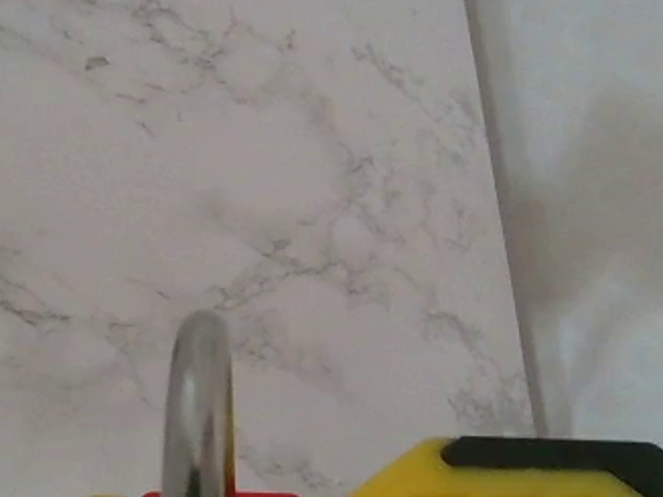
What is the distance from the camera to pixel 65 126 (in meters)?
0.293

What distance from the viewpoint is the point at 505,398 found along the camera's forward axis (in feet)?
1.988

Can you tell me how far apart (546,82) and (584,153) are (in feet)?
0.229

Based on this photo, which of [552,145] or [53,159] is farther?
[552,145]

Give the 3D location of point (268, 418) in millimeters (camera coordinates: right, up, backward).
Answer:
(-29, -79, -364)

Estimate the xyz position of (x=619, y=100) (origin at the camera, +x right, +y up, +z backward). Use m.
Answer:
(0.224, 0.116, -0.674)

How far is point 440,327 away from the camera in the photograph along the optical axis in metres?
0.535

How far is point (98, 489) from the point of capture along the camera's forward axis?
0.273 metres

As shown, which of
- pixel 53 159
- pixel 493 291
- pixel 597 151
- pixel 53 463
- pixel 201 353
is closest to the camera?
pixel 201 353

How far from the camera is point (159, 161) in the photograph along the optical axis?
0.335 m

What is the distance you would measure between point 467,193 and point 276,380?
0.290 meters

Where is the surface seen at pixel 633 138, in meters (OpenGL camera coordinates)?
(0.233, 0.084, -0.667)

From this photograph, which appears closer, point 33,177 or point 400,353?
point 33,177

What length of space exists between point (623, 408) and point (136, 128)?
0.491 metres

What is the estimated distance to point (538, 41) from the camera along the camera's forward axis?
2.328 feet

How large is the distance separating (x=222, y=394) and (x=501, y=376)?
1.863 ft

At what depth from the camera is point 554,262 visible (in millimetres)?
696

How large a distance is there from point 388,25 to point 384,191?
0.125 metres

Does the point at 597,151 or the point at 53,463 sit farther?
the point at 597,151

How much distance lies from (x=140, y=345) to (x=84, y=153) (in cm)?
7.8

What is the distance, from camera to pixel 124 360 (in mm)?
296

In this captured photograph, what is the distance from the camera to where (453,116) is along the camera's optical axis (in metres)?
0.620

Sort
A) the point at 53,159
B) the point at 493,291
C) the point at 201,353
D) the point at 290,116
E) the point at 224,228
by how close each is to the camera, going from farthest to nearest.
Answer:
1. the point at 493,291
2. the point at 290,116
3. the point at 224,228
4. the point at 53,159
5. the point at 201,353
